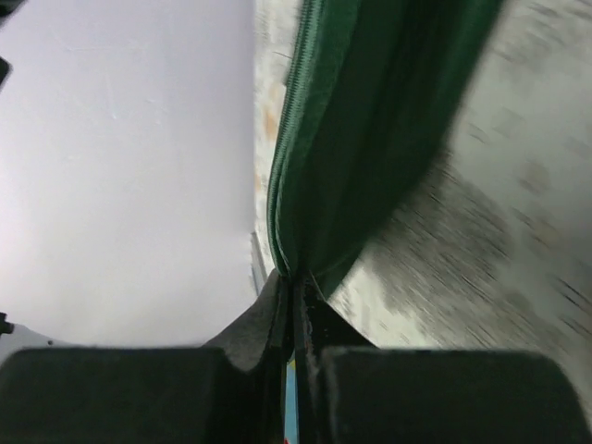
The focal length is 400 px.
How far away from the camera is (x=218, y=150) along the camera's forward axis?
2.159 ft

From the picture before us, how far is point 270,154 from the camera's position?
0.476 m

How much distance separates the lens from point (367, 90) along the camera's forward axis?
0.152 metres

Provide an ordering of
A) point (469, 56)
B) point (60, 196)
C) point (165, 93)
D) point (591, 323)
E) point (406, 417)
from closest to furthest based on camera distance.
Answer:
point (406, 417), point (591, 323), point (469, 56), point (165, 93), point (60, 196)

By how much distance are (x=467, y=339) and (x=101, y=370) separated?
0.119 meters

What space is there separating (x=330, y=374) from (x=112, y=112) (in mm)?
651

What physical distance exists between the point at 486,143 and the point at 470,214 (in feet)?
0.070

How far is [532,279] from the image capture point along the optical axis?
9.8 centimetres

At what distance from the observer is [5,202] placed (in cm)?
62.8

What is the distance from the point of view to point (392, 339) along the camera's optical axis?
0.181 metres

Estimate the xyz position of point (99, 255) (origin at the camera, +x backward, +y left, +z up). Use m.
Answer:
(-0.713, 0.353, -0.061)

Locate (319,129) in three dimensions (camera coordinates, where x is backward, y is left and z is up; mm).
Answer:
(-145, -8, 33)

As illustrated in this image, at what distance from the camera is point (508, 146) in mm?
103

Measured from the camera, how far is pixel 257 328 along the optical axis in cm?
8.7

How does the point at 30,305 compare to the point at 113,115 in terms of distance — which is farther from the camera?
the point at 30,305

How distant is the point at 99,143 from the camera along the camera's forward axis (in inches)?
24.16

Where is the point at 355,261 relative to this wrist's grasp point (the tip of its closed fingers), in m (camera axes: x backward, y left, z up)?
(-0.038, -0.029, 0.002)

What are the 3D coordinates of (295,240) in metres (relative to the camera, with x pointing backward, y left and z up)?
(-0.143, 0.000, -0.006)

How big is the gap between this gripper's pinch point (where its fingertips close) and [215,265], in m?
0.659

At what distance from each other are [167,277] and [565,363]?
2.475 ft

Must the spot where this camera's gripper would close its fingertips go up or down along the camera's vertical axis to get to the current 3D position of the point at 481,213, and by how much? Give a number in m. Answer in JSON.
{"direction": "up", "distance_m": 0.023}

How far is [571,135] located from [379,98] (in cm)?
8.0

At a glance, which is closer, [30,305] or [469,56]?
[469,56]

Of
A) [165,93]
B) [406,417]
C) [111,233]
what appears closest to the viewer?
[406,417]

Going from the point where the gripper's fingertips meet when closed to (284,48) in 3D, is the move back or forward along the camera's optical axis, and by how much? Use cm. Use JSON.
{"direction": "forward", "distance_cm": 20.4}

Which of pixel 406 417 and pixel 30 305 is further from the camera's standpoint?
pixel 30 305

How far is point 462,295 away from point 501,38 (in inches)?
2.92
